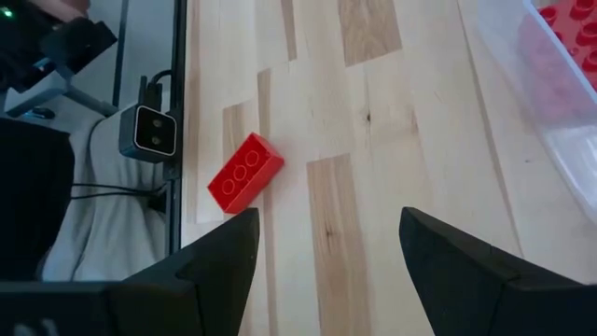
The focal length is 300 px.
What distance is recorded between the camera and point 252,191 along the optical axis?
0.255m

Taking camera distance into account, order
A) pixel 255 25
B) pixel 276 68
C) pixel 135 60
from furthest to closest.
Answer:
1. pixel 135 60
2. pixel 255 25
3. pixel 276 68

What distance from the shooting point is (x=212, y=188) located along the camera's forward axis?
0.852 ft

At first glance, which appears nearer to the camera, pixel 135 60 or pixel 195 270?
pixel 195 270

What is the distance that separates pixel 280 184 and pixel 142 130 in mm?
142

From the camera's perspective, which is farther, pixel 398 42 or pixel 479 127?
pixel 398 42

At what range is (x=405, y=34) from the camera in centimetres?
23.3

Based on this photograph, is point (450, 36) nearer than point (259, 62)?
Yes

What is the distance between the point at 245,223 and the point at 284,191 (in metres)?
0.164

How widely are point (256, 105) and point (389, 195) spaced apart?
15.0cm

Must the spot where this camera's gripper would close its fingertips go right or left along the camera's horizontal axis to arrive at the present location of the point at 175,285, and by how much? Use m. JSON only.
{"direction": "left", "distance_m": 0.034}

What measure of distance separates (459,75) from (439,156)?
0.194ft

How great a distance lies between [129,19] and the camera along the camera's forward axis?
6.456ft

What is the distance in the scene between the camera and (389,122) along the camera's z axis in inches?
8.86

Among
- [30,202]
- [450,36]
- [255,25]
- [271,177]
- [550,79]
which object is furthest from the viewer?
[30,202]

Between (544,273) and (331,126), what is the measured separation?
19.5 cm

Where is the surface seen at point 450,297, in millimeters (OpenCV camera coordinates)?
(37, 32, 76)

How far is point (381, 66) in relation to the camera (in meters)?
0.237

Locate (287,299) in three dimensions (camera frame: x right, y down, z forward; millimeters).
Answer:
(-12, 100, 234)

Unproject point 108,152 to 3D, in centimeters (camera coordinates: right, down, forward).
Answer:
(-42.6, -3.8, 65.5)

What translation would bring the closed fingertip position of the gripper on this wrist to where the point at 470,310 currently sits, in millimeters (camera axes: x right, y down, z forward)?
(28, 14, -41)

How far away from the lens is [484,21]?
0.209 meters

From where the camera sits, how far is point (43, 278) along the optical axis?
588 millimetres

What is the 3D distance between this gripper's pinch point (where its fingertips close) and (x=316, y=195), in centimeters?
13.1

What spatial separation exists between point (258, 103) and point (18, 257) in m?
0.611

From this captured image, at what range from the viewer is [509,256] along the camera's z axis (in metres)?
0.069

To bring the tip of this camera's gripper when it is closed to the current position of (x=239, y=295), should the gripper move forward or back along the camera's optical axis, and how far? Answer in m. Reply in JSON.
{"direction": "back", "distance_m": 0.026}
